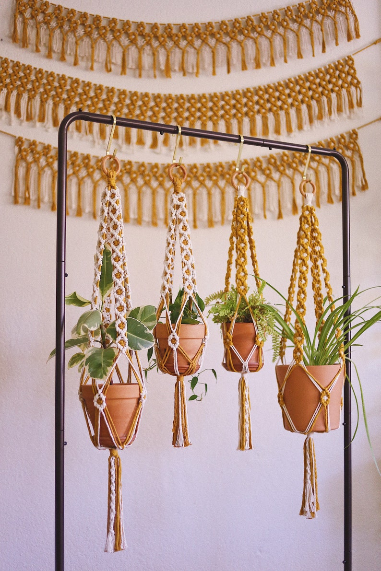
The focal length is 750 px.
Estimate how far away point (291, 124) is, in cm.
239.8
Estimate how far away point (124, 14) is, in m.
2.34
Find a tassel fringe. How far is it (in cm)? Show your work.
Pixel: (199, 191)
Edge pixels: (14, 188), (365, 182)
Span in the image = √((365 − 14)² + (188 − 182)²) = 351 px
Physical span ≈ 109.3 cm
Distance = focal length × physical span / span in the image = 750 × 109.3 / 351 = 233.5 cm
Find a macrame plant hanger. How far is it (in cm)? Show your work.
Pixel: (130, 391)
Edge pixels: (110, 137), (113, 551)
Span in the image = √((113 − 110)² + (551 − 137)²) = 414 px
Physical span ≈ 90.7 cm
Distance = focal length × physical span / span in the image = 750 × 90.7 / 414 = 164.3 cm
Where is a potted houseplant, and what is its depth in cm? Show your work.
Pixel: (107, 355)
Edge pixels: (105, 247), (113, 444)
Span in the image = √((113 − 105)² + (444 − 247)²) = 197 px
Physical span ≈ 43.3 cm
Distance = focal length × physical span / span in the image = 750 × 43.3 / 197 = 164.8 cm
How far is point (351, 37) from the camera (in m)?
2.41
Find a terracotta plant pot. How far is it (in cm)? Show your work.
Pixel: (310, 395)
Edge pixels: (301, 367), (321, 431)
Span in the image = √((321 − 301)² + (431 − 367)²) = 67 px
Physical span ≈ 16.0 cm
Distance = focal length × physical span / span in the image = 750 × 16.0 / 67 = 179.1 cm
